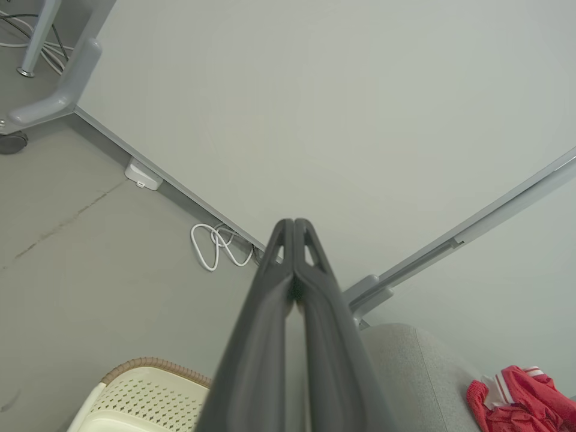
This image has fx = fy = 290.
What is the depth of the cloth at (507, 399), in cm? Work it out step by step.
Physical span ≈ 16.2 cm
Endpoints: (466, 399), (568, 399)
Span in pixels = 568 − 466 = 102 px
Distance = focal length × physical span / span in pixels = 290 × 16.2 / 102 = 46.1 cm
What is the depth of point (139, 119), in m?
0.700
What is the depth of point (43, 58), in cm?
81.0
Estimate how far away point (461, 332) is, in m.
1.043
